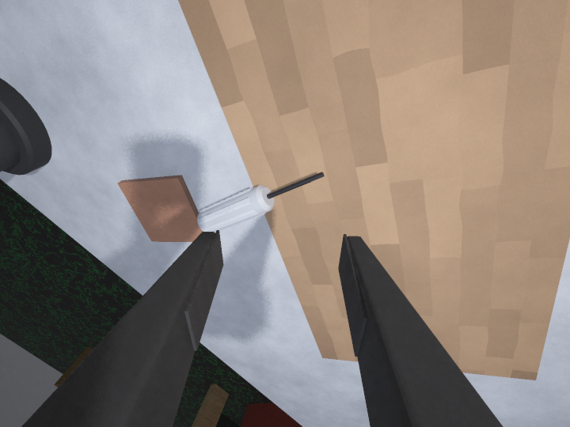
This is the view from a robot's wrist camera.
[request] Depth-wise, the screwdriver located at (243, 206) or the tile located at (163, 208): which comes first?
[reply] screwdriver
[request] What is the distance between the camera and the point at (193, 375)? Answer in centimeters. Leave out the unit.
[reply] 233.1
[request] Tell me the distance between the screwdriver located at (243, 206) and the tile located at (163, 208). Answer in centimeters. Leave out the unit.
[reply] 9.5
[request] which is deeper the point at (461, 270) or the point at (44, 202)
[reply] point at (44, 202)
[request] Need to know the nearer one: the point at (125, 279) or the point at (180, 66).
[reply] point at (180, 66)
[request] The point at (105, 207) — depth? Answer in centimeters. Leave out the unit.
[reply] 29.9
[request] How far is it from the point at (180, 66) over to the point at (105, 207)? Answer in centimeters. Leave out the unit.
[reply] 18.3
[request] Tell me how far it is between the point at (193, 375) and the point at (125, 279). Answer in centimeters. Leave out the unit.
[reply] 237.2
